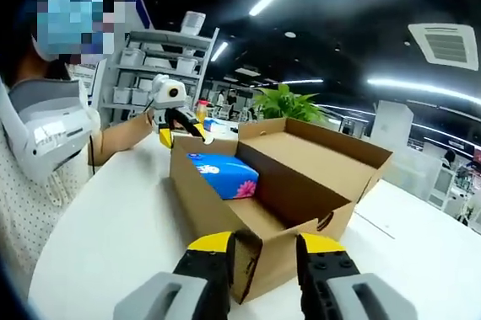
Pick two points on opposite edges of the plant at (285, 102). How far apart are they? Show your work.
True span ≈ 31.7 cm
Opposite edges: (254, 99), (316, 105)
Span in the image = sqrt((316 - 254)^2 + (105 - 99)^2) = 62 px
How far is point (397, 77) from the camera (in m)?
2.605
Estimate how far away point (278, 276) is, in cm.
13.2
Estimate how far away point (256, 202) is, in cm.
32.5
